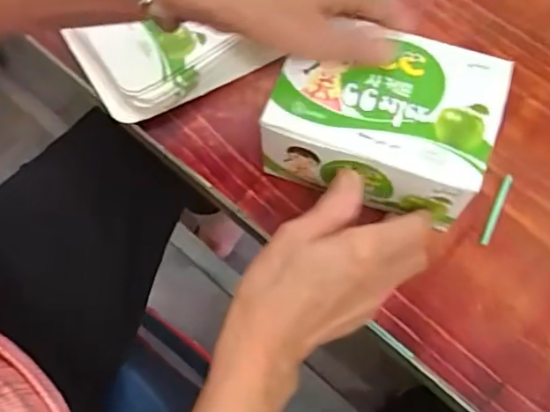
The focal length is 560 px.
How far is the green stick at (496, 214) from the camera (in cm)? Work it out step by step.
Edges: (510, 174), (482, 245)
Real size ≈ 5.6 cm
Apparent size = √((510 − 482)² + (245 − 174)²) = 76 px
Distance = focal length × real size ÷ apparent size = 560 × 5.6 ÷ 76 = 41.3 cm
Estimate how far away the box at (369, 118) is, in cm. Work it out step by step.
Edges: (274, 83), (492, 152)
Real size ≈ 15.7 cm
Apparent size = √((492 − 274)² + (152 − 83)²) = 229 px
Distance = focal length × real size ÷ apparent size = 560 × 15.7 ÷ 229 = 38.4 cm
